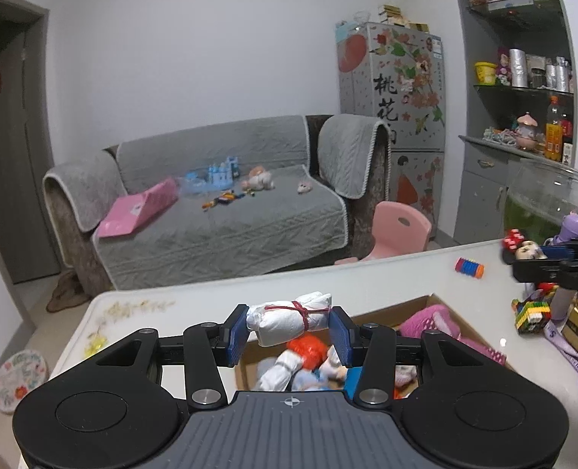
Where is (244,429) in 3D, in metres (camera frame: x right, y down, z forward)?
(-0.009, 0.037, 0.044)

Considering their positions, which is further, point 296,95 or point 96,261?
point 296,95

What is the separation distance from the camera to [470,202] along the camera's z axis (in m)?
1.294

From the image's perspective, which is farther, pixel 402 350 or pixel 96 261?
pixel 96 261

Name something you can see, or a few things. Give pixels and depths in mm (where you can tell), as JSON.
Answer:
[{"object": "multicoloured ribbed roller", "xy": [469, 269], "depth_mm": 527}, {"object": "open cardboard box", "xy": [391, 312], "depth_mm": 397}, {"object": "purple bottle", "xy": [577, 227]}, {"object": "brick toy", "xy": [531, 316], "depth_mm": 318}, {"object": "table", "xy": [217, 297], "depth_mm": 525}]

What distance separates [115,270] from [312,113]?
1.443 meters

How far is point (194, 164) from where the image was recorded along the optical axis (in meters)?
1.536

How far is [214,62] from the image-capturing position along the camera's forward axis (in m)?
1.463

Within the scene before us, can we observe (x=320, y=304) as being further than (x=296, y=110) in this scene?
No

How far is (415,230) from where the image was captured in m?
0.859

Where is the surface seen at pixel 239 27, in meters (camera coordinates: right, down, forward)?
(-0.305, -1.288, 1.401)

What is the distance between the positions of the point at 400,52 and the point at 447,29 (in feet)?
1.230

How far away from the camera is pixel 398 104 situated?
127.8 cm

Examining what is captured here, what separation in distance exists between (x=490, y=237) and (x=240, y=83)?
5.423ft

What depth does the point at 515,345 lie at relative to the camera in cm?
32.9

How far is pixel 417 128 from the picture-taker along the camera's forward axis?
134.7 centimetres

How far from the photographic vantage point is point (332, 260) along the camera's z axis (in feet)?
4.293

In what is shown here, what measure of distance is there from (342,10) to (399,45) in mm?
644
